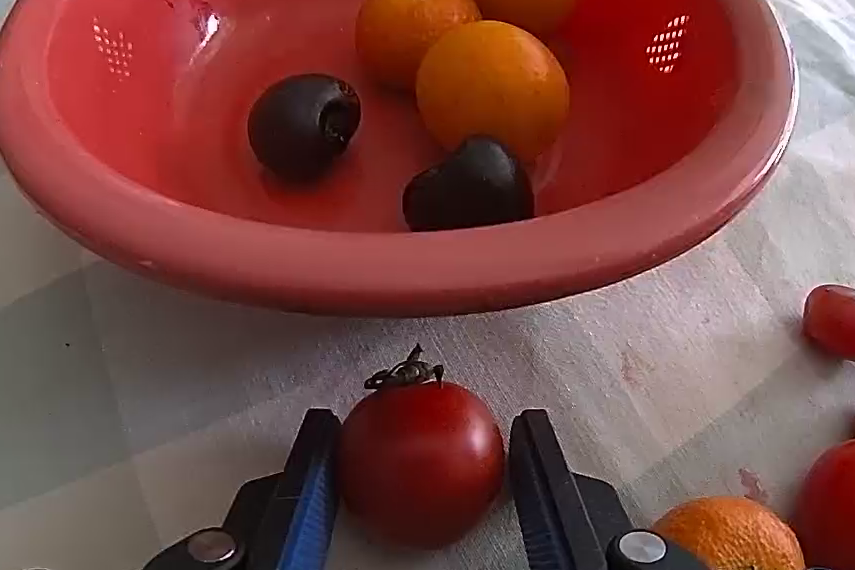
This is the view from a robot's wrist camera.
Query: Pushed sideways the long way to the frame's border, which border does the small oval tomato located at (x=847, y=323) hit, left or right?
Result: left
Query: Project the centers of the red tomato located at (x=422, y=478) and the small oval tomato located at (x=847, y=323) onto the image's horizontal axis. Which end of the resulting interval, right or left, comes from the small oval tomato located at (x=847, y=323)?
Result: right
Query: To tow the orange located at (x=730, y=538) further from the centre of the photo, which side of it should the rope be tied to, right or left?
Result: right
Query: True or false: from the camera, it is false that the red tomato located at (x=422, y=478) is right of the orange located at (x=730, y=538)?
Result: true
